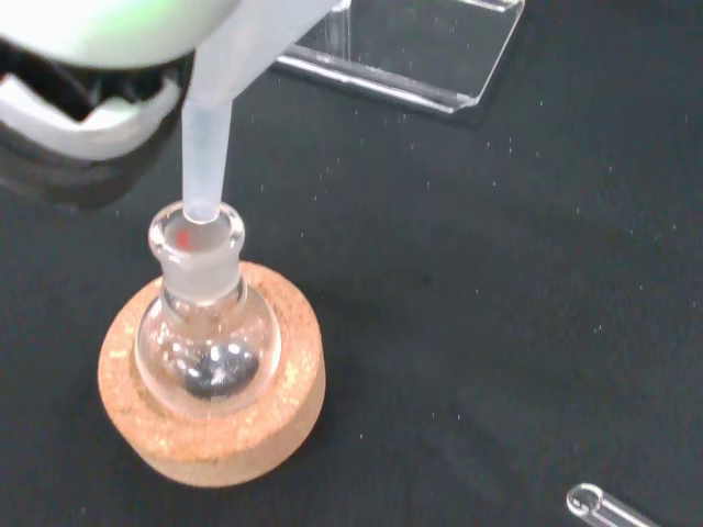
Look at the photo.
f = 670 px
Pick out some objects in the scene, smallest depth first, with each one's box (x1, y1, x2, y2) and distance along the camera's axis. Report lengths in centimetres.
1. cork ring stand: [98, 262, 325, 487], 22.3 cm
2. glass round-bottom flask: [135, 202, 281, 418], 22.3 cm
3. clear acrylic stand: [277, 0, 525, 116], 37.2 cm

